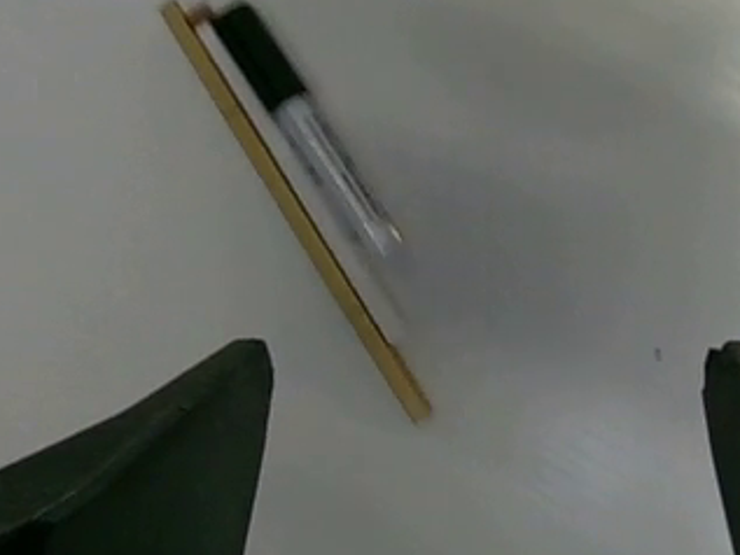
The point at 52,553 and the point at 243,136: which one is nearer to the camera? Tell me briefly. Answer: The point at 52,553 sits closer.
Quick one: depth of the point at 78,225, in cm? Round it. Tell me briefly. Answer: Close to 32 centimetres.
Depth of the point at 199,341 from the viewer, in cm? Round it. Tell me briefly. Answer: About 32 centimetres from the camera.
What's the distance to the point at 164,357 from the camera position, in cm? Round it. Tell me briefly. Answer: It's 32 centimetres away.
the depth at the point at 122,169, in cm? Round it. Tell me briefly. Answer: Roughly 31 centimetres from the viewpoint.
